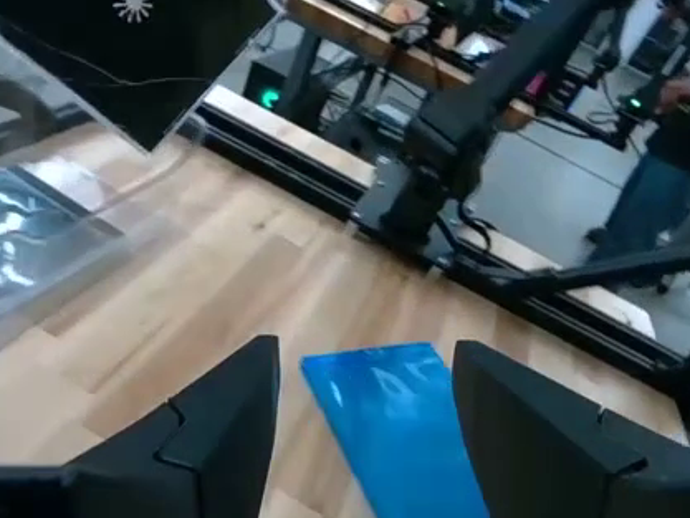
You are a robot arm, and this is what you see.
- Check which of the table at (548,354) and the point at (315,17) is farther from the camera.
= point at (315,17)
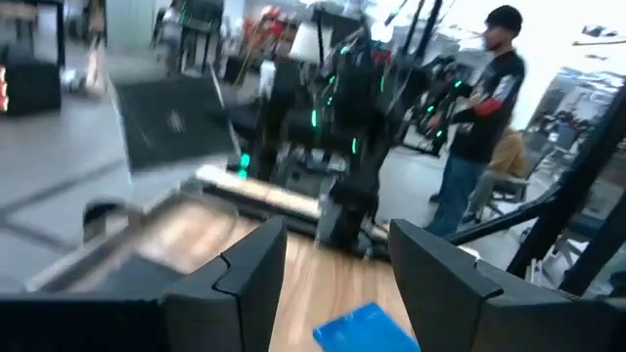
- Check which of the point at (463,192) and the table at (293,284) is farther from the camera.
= point at (463,192)
